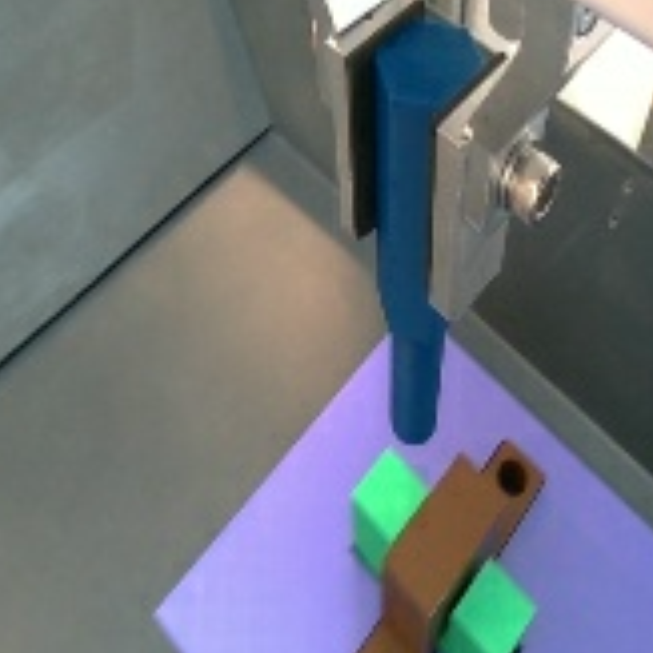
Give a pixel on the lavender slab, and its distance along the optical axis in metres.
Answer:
(290,578), 0.367 metres

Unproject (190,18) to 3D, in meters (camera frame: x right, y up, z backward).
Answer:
(-0.122, 0.209, -0.589)

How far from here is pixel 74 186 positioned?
0.540 meters

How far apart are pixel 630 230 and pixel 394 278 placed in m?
0.306

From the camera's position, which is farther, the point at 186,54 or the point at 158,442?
the point at 186,54

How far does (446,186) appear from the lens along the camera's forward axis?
0.388 ft

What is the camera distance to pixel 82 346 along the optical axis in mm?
521

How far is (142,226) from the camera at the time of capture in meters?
0.564

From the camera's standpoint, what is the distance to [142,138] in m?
0.566

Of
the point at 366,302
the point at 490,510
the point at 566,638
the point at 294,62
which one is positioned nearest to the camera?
the point at 490,510

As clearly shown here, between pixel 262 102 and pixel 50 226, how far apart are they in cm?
21.0

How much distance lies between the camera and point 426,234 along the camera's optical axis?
0.136 meters

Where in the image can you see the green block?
(386, 506)

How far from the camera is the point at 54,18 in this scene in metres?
0.539

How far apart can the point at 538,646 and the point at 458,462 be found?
0.106 meters

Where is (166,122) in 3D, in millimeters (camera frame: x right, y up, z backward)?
(-140, 135, -576)

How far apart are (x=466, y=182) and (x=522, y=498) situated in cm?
28.7

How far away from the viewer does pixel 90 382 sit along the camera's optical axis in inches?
19.87

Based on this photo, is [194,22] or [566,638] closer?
[566,638]
